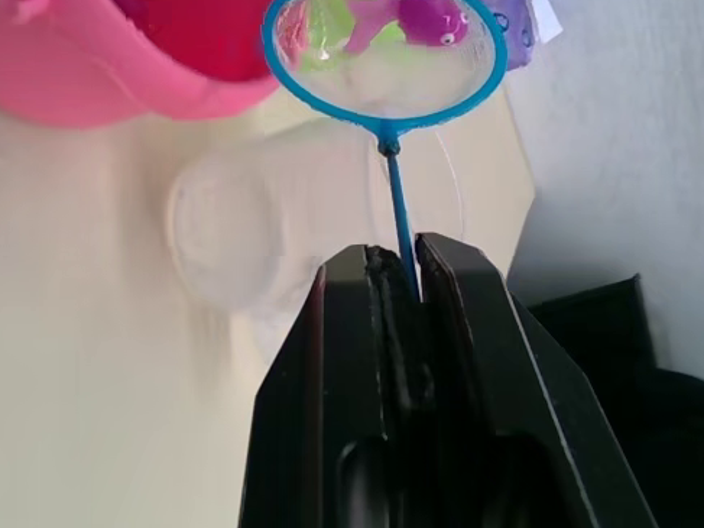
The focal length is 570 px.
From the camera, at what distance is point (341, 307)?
0.232 ft

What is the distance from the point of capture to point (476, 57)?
6.88 inches

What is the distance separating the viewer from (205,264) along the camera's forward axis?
0.822ft

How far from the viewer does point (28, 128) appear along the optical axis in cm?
19.6

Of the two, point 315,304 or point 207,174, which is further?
point 207,174

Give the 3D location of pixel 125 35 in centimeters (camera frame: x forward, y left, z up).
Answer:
(14.5, 6.0, 6.0)

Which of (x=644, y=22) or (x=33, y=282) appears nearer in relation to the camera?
(x=33, y=282)

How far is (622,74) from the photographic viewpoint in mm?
712

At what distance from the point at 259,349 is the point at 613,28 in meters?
0.640

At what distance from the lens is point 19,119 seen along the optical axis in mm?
194

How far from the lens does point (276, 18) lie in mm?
173

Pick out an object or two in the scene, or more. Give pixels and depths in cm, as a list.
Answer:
- pink fish [406,18]: 17.5 cm

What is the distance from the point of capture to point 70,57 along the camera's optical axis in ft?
0.518

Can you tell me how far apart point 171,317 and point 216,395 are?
0.042 meters

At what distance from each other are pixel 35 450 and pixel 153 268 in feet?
0.262

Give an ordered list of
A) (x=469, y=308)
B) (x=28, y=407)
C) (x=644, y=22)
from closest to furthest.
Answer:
(x=469, y=308) → (x=28, y=407) → (x=644, y=22)

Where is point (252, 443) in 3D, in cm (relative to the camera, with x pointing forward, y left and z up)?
(6.2, 1.1, -1.9)

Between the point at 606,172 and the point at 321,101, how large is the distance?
2.474ft
